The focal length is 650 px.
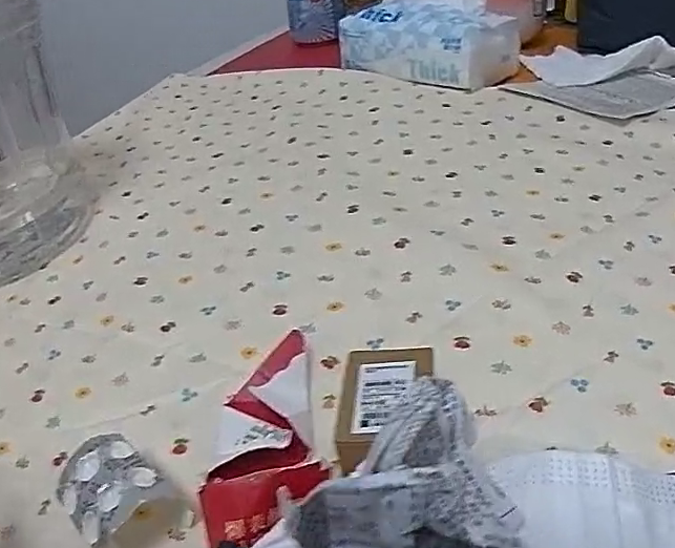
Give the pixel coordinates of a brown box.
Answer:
(383, 400)

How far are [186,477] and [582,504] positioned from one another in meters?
0.14

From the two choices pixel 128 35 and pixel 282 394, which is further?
pixel 128 35

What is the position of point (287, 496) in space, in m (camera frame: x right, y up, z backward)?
(-0.018, -0.069, -0.197)

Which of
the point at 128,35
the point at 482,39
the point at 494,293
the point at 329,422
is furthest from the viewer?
the point at 128,35

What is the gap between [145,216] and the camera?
41.1 cm

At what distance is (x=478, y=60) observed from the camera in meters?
0.50

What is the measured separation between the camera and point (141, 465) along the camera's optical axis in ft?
0.69

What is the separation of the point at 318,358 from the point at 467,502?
0.16m

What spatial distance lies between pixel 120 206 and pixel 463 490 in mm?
366

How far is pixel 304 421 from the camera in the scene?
0.24m

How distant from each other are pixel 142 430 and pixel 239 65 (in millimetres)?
520

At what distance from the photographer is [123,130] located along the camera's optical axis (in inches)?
21.72

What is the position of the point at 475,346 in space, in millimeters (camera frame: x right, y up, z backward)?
(58, -31, -266)

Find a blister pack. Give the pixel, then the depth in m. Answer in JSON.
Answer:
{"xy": [110, 489], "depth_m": 0.198}

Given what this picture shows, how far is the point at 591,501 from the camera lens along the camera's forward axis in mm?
159

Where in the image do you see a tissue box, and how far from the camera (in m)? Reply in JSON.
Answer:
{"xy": [430, 38], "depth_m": 0.505}

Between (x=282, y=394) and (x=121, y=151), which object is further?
(x=121, y=151)

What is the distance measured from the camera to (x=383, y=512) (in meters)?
0.11

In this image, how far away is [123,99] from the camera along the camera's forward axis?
1.31 metres

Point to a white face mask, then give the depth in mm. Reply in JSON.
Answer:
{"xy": [609, 521], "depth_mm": 153}

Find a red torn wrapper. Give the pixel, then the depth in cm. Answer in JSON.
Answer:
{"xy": [262, 426], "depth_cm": 23.4}
